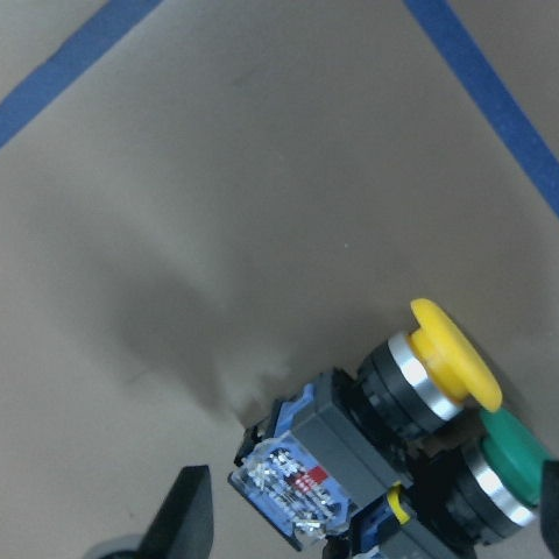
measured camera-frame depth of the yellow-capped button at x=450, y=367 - 155 millimetres.
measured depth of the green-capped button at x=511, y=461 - 160 millimetres.
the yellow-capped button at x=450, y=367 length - 37 millimetres.
